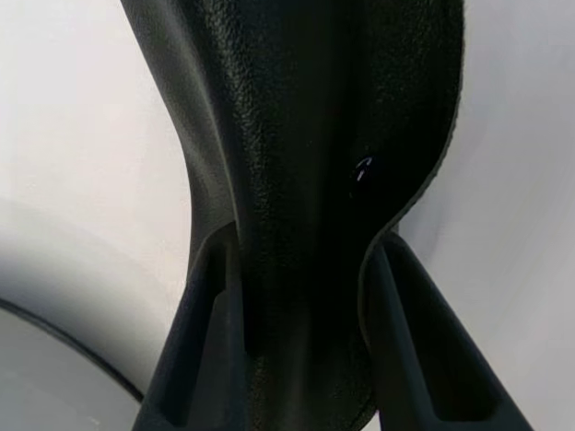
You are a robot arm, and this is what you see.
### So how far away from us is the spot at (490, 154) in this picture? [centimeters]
16.7 centimeters

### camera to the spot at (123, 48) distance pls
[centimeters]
17.5 centimeters

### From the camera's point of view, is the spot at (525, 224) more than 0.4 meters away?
No

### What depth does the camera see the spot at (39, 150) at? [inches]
7.5 inches

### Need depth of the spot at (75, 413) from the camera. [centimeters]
21.2 centimeters

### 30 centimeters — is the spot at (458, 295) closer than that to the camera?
Yes

